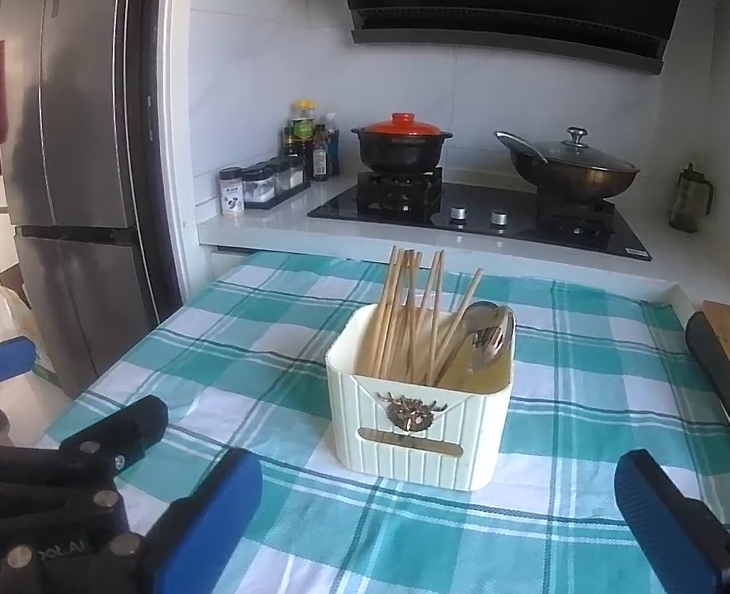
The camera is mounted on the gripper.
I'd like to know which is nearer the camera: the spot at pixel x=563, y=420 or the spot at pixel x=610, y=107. The spot at pixel x=563, y=420.
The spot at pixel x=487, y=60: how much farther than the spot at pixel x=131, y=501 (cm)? 74.2 cm.
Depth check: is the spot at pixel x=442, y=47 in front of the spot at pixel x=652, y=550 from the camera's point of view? No.
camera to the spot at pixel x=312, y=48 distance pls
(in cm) 125.5 cm.
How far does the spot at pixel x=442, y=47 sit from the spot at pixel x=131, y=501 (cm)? 130.1 cm.
